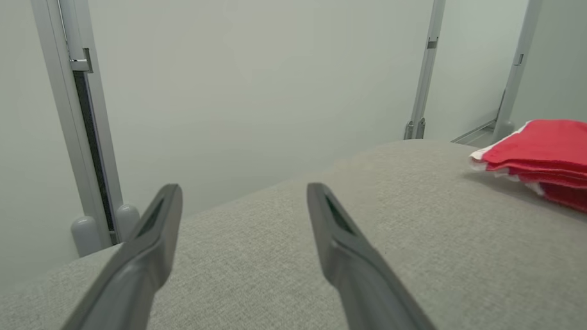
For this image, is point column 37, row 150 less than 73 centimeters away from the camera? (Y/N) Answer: Y
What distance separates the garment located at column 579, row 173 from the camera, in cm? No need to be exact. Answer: The depth is 31 centimeters.
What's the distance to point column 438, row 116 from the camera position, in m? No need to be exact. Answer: Estimated at 1.23 meters.
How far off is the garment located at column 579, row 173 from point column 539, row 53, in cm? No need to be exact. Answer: Roughly 91 centimeters in a straight line.
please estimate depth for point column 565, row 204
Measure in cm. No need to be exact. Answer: I'd estimate 32 centimeters.
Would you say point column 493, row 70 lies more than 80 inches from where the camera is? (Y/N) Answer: N
